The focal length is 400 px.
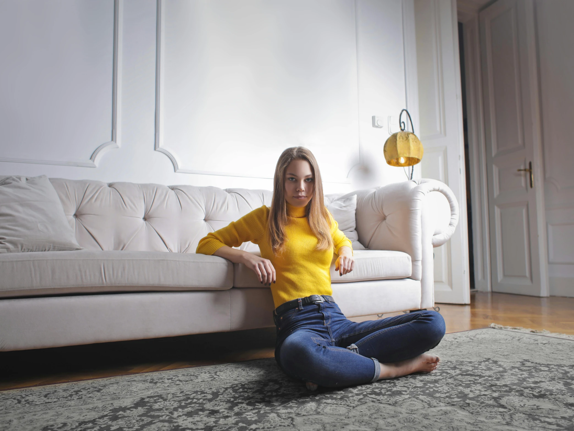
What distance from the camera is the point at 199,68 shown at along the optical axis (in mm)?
2456

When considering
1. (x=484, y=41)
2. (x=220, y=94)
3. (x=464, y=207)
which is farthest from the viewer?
(x=484, y=41)

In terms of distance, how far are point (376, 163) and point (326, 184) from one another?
1.76 ft

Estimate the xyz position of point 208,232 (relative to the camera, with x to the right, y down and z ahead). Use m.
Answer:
(-0.37, 0.08, 1.91)

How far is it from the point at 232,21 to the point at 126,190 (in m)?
1.41

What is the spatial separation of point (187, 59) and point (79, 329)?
70.5 inches

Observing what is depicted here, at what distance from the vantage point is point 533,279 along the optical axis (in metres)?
3.27

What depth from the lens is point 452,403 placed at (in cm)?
84

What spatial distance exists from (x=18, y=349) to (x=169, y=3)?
210 centimetres

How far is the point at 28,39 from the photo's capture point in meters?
2.04

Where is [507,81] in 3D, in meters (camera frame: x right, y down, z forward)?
(2.03, -1.23, 3.60)

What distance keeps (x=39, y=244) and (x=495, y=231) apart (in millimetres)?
3617

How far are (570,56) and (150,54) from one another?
3.21 meters

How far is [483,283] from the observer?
3743mm

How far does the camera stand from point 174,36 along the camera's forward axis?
2406mm

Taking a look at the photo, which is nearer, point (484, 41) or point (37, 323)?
point (37, 323)

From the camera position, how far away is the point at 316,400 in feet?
2.87

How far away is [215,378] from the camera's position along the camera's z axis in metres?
1.11

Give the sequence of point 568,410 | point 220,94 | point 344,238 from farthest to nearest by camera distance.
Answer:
point 220,94, point 344,238, point 568,410

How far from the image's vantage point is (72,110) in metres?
2.10

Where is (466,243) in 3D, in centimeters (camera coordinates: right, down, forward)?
(138, 22, 301)

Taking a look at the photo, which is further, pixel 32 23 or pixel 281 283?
pixel 32 23

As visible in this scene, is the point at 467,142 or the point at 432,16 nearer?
the point at 432,16
